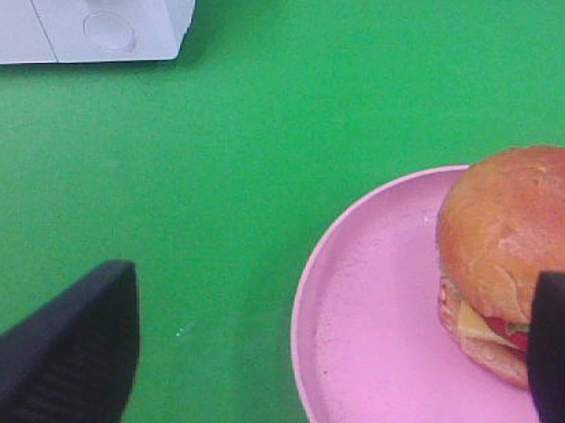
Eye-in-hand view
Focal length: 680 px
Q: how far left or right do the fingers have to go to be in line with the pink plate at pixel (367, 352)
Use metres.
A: Right 0.019 metres.
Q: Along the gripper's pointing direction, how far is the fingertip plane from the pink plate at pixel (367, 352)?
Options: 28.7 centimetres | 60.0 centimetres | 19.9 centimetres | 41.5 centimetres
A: 19.9 centimetres
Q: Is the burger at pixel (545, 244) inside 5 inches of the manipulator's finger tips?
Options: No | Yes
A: No
